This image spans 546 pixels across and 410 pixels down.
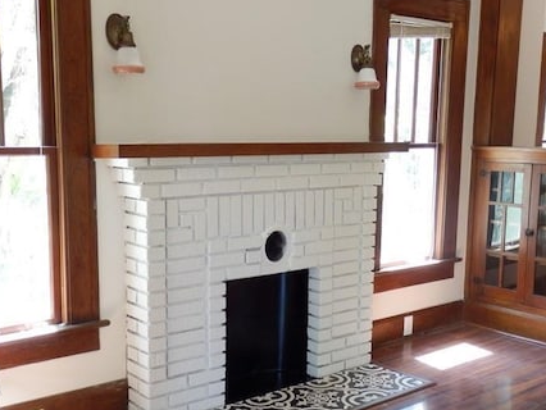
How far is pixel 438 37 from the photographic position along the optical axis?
4576 mm

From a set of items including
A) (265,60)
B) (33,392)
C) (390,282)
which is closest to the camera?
(33,392)

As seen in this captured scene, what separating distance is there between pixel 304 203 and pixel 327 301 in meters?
0.63

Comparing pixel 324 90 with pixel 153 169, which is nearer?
pixel 153 169

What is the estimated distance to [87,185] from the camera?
3.05 meters

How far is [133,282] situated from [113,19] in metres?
1.26

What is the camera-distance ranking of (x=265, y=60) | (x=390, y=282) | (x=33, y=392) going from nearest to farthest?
(x=33, y=392)
(x=265, y=60)
(x=390, y=282)

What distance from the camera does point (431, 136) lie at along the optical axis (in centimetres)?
474

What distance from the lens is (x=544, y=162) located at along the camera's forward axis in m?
4.45

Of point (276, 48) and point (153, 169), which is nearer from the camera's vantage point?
point (153, 169)

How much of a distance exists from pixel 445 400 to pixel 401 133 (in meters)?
1.88

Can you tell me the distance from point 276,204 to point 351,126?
924 millimetres

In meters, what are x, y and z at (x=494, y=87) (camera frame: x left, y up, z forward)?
(-1.65, 0.87, 4.84)

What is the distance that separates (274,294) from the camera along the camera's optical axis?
375 cm

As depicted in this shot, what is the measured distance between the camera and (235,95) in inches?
139

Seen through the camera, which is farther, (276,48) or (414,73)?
(414,73)

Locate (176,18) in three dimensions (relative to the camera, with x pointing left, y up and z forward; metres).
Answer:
(0.49, 0.94, 3.24)

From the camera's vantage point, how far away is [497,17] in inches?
188

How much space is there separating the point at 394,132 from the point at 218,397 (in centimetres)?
222

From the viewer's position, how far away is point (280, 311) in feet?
12.4

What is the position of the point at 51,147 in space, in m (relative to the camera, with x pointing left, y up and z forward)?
(1.03, 0.27, 2.98)

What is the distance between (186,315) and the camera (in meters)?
3.21

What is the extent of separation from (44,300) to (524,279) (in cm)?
331
